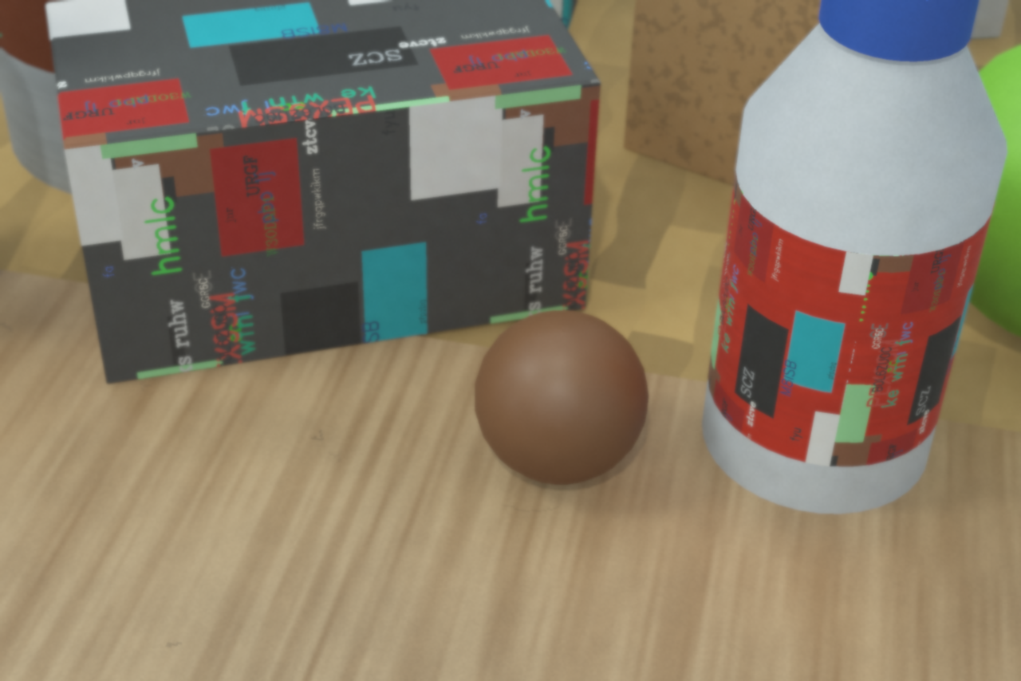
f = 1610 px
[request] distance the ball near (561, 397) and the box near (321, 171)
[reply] Somewhere around 80 mm.
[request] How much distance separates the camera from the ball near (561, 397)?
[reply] About 348 mm.
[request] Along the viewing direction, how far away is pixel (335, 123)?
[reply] Approximately 368 mm.
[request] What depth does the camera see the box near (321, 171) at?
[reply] Around 375 mm.
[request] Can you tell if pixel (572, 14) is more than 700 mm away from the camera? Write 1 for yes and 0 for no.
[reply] 0
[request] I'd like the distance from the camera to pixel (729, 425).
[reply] Around 370 mm.
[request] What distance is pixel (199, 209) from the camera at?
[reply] 372 mm, roughly.
